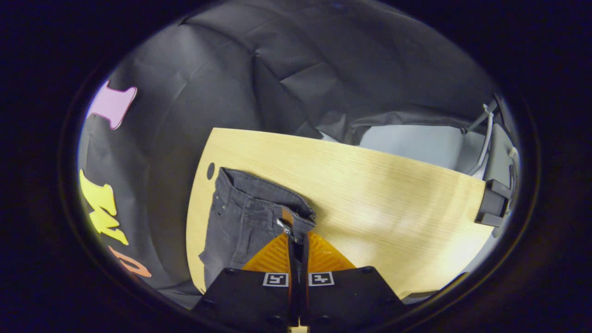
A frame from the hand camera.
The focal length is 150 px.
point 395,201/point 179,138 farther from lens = point 179,138
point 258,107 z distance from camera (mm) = 591
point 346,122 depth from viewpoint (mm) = 862
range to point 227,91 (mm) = 463
